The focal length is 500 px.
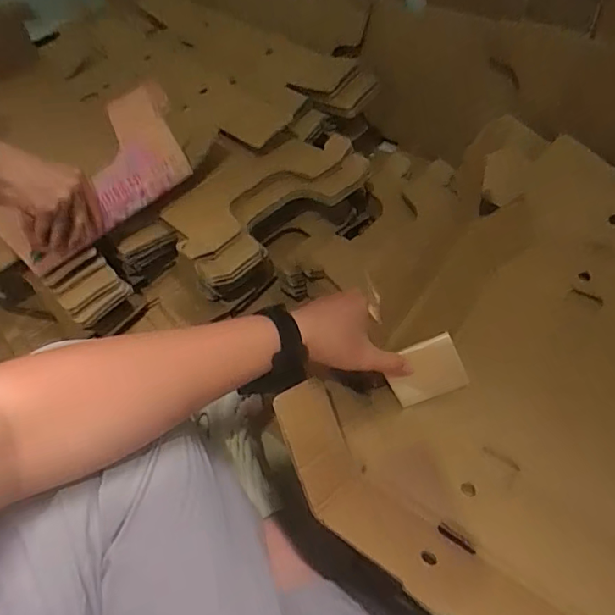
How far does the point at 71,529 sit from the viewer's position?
1.195 ft

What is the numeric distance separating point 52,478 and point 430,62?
2.862 feet

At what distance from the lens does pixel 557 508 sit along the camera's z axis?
0.48 meters

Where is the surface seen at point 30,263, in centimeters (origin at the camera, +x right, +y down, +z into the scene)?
(-34.9, -5.6, 62.8)

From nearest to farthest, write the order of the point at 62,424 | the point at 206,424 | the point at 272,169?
the point at 62,424, the point at 206,424, the point at 272,169

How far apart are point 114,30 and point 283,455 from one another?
943 mm

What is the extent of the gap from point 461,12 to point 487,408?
0.64 meters

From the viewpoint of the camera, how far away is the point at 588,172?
67.7cm

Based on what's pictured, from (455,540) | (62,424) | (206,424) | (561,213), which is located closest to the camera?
(62,424)

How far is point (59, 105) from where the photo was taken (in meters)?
0.93

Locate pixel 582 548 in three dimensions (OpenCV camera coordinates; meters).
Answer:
(0.251, 0.220, 0.454)

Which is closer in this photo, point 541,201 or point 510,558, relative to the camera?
point 510,558

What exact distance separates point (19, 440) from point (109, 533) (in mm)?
108

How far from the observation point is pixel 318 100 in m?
0.81

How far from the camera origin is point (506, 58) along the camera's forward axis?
0.80m

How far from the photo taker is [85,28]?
1.07 m

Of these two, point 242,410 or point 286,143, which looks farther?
point 286,143

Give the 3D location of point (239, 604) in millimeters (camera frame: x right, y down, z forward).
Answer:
(-55, 241, 403)

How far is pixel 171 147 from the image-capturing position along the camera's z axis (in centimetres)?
66.8

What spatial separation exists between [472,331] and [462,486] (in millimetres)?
189

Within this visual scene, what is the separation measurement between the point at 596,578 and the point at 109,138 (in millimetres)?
987

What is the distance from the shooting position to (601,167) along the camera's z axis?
26.73 inches
